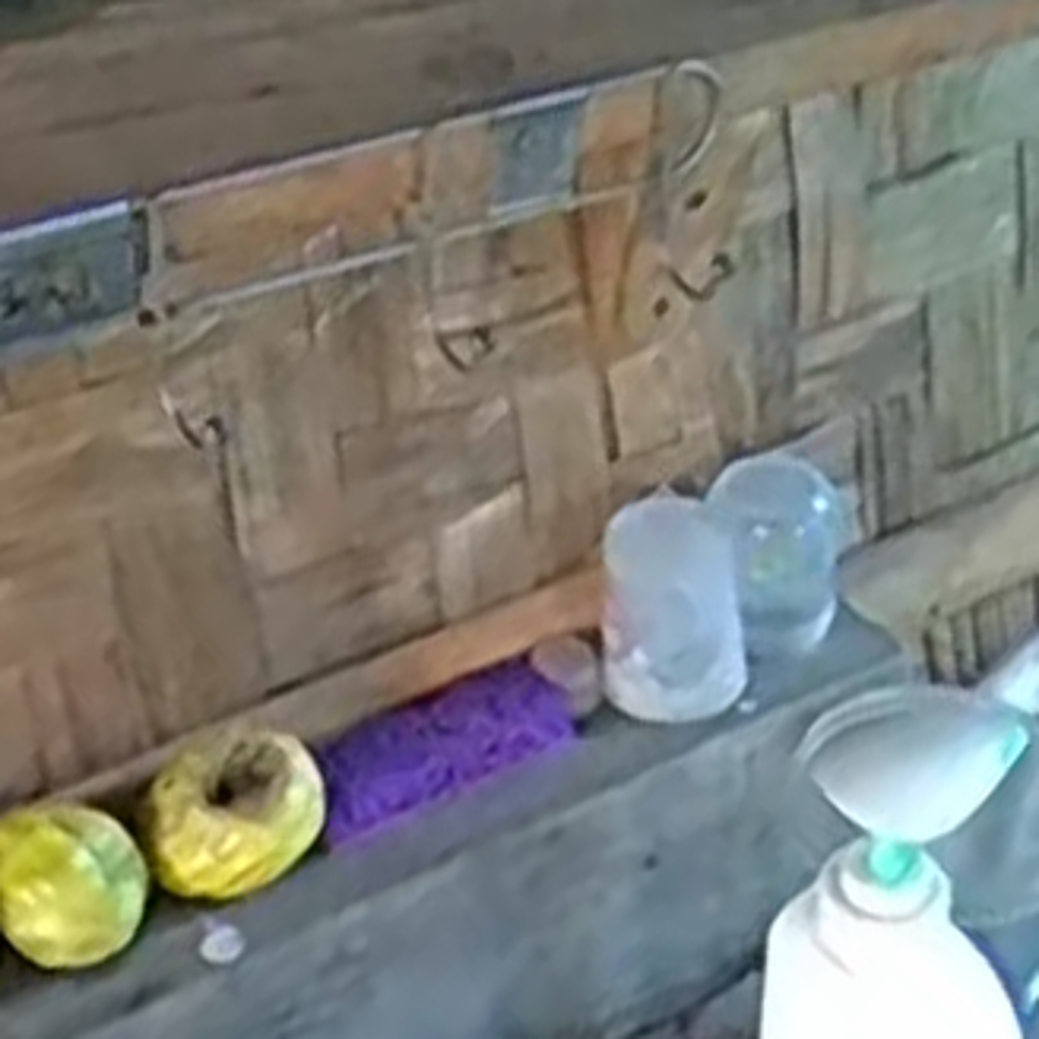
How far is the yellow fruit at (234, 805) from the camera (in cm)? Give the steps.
Opposite edges: (141, 815), (326, 815)
Physical size ≈ 5.9 cm
Size in pixels = 326 - 141 = 185 px
Focal length ≈ 2100 px
Distance = focal length · physical size / size in pixels = 2100 · 5.9 / 185 = 67.0 cm
